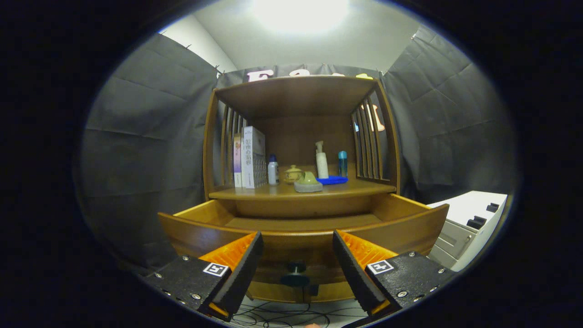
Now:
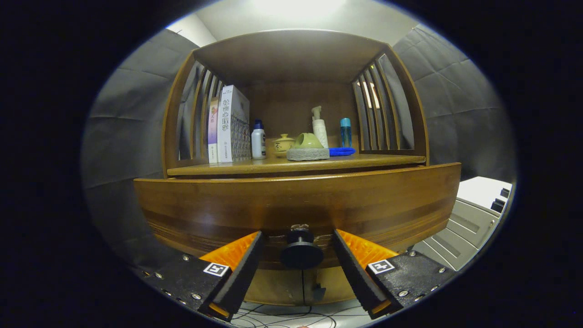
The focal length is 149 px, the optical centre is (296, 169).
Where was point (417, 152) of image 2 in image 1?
[392, 183]
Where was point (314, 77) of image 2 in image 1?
[318, 112]
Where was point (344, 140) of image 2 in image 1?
[341, 169]
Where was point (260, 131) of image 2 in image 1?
[275, 163]
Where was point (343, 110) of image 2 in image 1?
[343, 139]
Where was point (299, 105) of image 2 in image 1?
[306, 137]
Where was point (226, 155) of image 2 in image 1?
[250, 183]
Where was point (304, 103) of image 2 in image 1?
[310, 135]
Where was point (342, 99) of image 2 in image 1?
[342, 131]
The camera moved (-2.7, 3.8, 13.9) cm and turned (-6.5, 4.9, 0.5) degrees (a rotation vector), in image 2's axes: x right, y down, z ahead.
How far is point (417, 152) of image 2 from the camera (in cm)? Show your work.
Same point in image 1: (392, 183)
Lens distortion: too large to triangulate
Depth by eye ≈ 24.1 cm
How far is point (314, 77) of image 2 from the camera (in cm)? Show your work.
Same point in image 1: (318, 112)
Lens distortion: too large to triangulate
Depth by eye ≈ 49.1 cm
